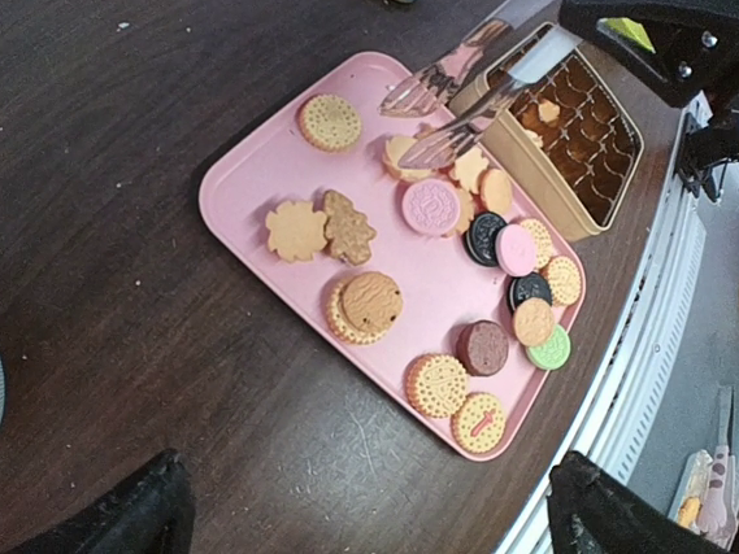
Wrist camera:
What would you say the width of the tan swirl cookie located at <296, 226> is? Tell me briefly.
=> The tan swirl cookie located at <296, 226> has a width of 3.7 centimetres.
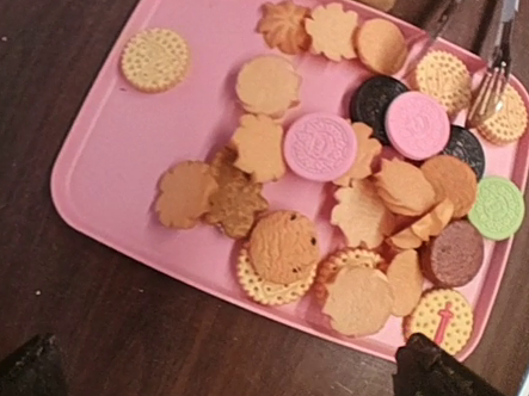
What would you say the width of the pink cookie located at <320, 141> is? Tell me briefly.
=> The pink cookie located at <320, 141> has a width of 4.4 centimetres.
